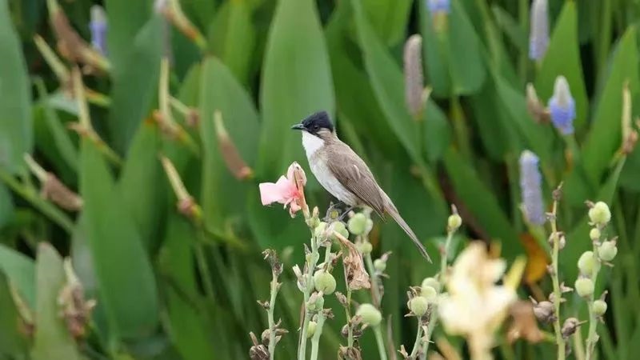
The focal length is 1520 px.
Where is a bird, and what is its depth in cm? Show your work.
Pixel: (346, 172)
Edge pixels: (301, 122), (430, 262)
Size in pixels = sqrt((430 - 301)^2 + (262 - 122)^2) = 190 px
True size: about 18.5 cm
Depth = focal length * true size / size in pixels = 1520 * 18.5 / 190 = 148.0 cm
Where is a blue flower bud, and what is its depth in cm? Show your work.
Pixel: (531, 188)
Edge pixels: (526, 150), (536, 224)
Size in pixels = sqrt((536 - 526)^2 + (224 - 150)^2) = 75 px
True size: about 8.5 cm
Depth = focal length * true size / size in pixels = 1520 * 8.5 / 75 = 172.3 cm
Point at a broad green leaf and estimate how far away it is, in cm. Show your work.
Pixel: (117, 250)
Edge pixels: (85, 138), (141, 335)
Size in pixels = sqrt((141 - 85)^2 + (335 - 138)^2) = 205 px
True size: about 27.4 cm
Depth = focal length * true size / size in pixels = 1520 * 27.4 / 205 = 203.2 cm
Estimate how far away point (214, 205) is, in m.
2.04
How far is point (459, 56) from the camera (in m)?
2.10
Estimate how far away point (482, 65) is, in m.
2.10
